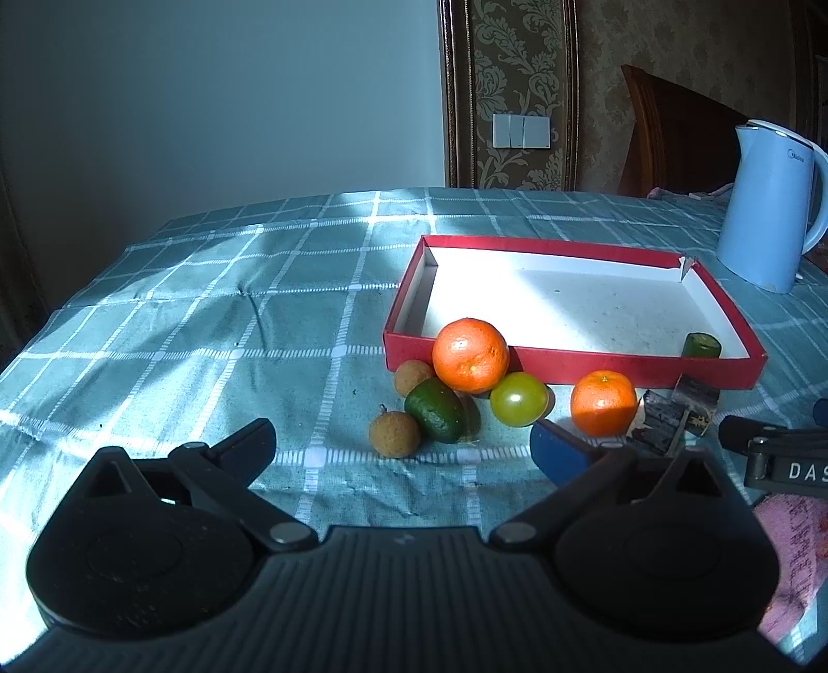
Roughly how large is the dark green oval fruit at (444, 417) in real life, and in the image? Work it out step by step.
Physical size ≈ 3.9 cm
Edge pixels: (416, 386), (461, 436)
Apparent size = sqrt((461 - 416)^2 + (436 - 386)^2) = 67 px
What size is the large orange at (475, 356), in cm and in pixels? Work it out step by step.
Physical size ≈ 4.5 cm
Edge pixels: (433, 346), (508, 365)
Apparent size = sqrt((508 - 433)^2 + (365 - 346)^2) = 77 px
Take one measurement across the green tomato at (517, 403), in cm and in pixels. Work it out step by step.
Physical size ≈ 3.3 cm
Edge pixels: (501, 422), (539, 380)
Apparent size = sqrt((539 - 501)^2 + (422 - 380)^2) = 57 px
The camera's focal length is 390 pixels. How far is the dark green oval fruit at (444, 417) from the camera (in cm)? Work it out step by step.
Distance = focal length * physical size / apparent size = 390 * 3.9 / 67 = 22.7 cm
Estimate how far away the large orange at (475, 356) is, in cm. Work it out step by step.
Distance = focal length * physical size / apparent size = 390 * 4.5 / 77 = 22.8 cm
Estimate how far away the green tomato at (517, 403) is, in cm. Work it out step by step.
Distance = focal length * physical size / apparent size = 390 * 3.3 / 57 = 22.6 cm
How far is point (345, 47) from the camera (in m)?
0.72
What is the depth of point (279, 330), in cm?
33.4
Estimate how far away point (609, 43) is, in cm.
81.8
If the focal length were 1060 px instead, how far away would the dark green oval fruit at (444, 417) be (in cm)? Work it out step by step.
Distance = focal length * physical size / apparent size = 1060 * 3.9 / 67 = 61.7 cm
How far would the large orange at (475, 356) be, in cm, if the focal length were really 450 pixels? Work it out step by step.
Distance = focal length * physical size / apparent size = 450 * 4.5 / 77 = 26.3 cm
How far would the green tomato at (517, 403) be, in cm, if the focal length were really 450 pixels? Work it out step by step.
Distance = focal length * physical size / apparent size = 450 * 3.3 / 57 = 26.1 cm
